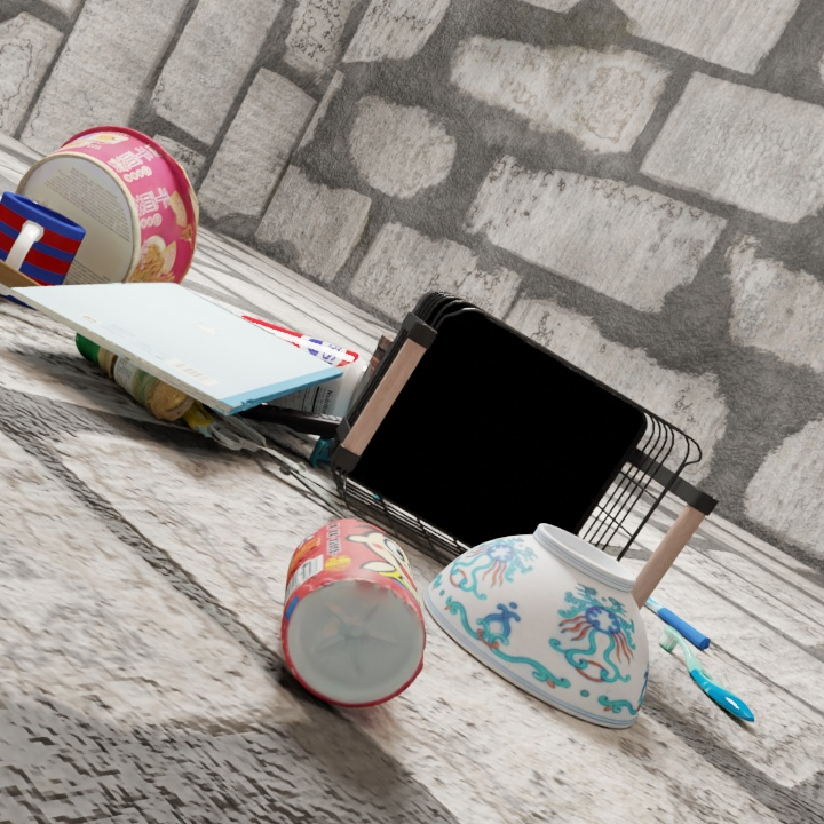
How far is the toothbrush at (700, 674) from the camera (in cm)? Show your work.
Edges: (663, 629), (751, 722)
Real size parallel to the image plane ≈ 9.8 cm
Apparent size = √((751 - 663)² + (722 - 629)²) = 128 px
Focal length ≈ 1050 px
Distance from the camera = focal length · real size / apparent size = 1050 · 9.8 / 128 = 80.4 cm
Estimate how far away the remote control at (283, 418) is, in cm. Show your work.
Edges: (235, 413), (336, 434)
Real size parallel to the image plane ≈ 8.4 cm
Apparent size = √((336 - 235)² + (434 - 413)²) = 103 px
Distance from the camera = focal length · real size / apparent size = 1050 · 8.4 / 103 = 85.6 cm
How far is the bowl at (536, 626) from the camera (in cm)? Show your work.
Edges: (433, 579), (640, 707)
Real size parallel to the image plane ≈ 14.8 cm
Apparent size = √((640 - 433)² + (707 - 579)²) = 243 px
Distance from the camera = focal length · real size / apparent size = 1050 · 14.8 / 243 = 64.0 cm
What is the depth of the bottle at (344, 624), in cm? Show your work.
Edges: (352, 518), (352, 708)
Real size parallel to the image plane ≈ 8.9 cm
Apparent size = 708 - 518 = 190 px
Distance from the camera = focal length · real size / apparent size = 1050 · 8.9 / 190 = 49.2 cm
